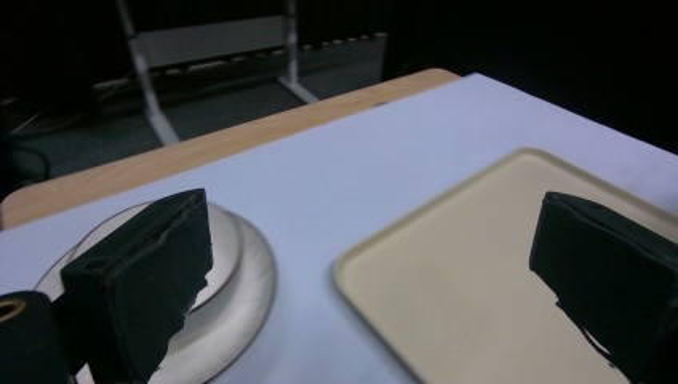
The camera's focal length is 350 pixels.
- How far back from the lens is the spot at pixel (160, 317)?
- 7 cm
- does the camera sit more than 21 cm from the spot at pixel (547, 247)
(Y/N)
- N
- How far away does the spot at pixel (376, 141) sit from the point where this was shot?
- 50 cm
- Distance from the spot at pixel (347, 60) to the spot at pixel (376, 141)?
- 190 cm
